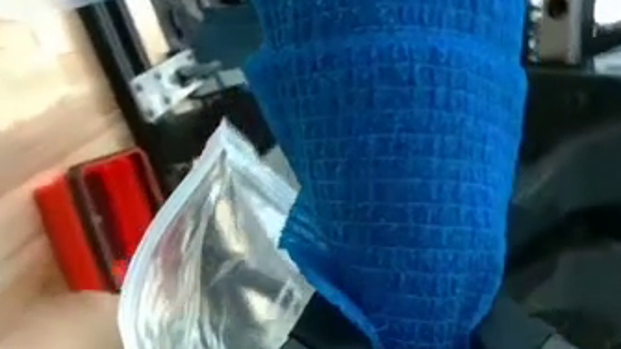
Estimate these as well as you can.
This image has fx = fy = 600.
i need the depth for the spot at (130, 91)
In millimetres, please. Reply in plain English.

The depth is 609 mm.

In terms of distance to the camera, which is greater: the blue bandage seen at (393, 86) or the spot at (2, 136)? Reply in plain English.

The spot at (2, 136), by depth.

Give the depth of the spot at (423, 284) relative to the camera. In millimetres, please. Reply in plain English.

The spot at (423, 284) sits about 77 mm away.

